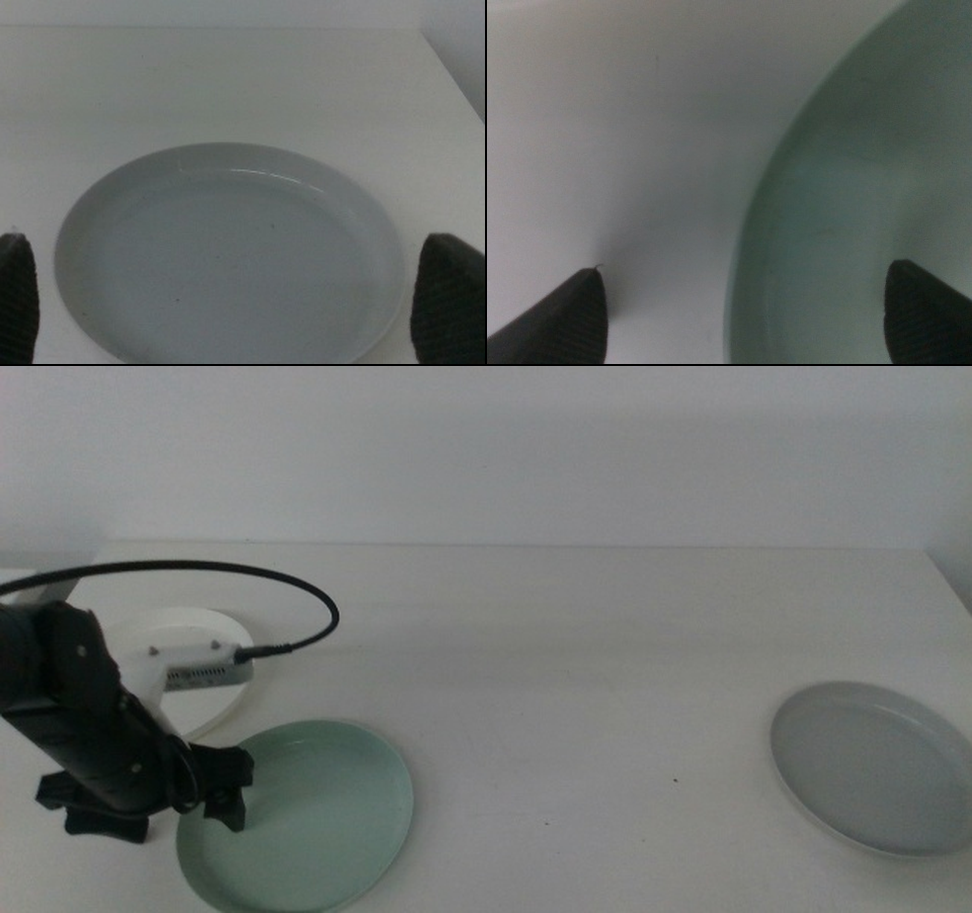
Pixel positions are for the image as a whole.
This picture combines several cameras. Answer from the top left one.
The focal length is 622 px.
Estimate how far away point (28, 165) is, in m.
0.425
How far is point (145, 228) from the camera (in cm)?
36.8
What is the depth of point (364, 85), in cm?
54.0
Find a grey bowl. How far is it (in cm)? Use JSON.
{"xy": [228, 240], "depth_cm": 36.2}
